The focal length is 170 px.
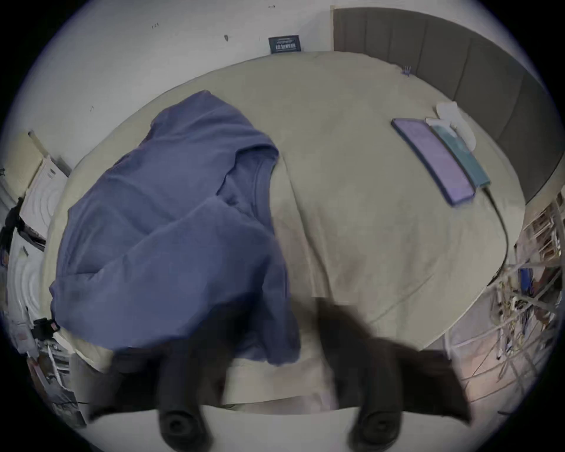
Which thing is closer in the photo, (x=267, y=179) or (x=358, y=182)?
(x=358, y=182)

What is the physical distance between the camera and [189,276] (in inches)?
6.67

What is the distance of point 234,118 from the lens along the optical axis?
10.39 inches

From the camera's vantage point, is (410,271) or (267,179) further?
(267,179)

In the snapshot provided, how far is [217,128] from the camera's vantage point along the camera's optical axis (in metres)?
0.25

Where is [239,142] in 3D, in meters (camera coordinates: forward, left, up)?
(0.237, 0.067, 0.132)

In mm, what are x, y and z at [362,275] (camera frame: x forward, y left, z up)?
(124, -65, -40)

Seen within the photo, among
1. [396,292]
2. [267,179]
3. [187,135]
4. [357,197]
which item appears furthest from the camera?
[187,135]

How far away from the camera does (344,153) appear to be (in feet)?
0.58

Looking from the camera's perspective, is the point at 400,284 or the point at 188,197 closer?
the point at 400,284

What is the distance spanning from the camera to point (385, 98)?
22.6 centimetres

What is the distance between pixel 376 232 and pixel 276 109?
23.7cm

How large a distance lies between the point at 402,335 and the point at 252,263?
0.16m

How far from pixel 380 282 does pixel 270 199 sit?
0.424ft

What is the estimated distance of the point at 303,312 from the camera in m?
0.12

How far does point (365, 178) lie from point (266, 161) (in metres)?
0.13

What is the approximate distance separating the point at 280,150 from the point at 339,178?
0.253 feet

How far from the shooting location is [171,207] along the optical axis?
0.20 metres

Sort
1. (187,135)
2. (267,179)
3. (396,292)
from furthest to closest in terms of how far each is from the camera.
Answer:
(187,135), (267,179), (396,292)

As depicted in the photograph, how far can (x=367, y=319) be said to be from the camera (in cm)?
10.9

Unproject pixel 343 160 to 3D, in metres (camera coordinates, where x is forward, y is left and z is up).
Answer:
(0.172, -0.069, 0.075)

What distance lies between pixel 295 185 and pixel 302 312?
117mm

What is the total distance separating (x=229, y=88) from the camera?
321mm
